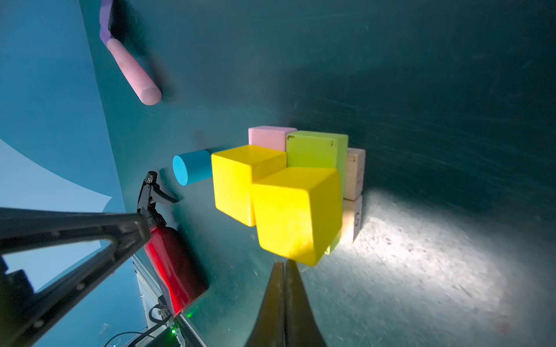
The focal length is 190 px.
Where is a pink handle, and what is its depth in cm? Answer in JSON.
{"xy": [149, 94], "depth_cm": 23.9}
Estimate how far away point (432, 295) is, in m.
0.10
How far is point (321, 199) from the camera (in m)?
0.08
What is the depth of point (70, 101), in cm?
43.4
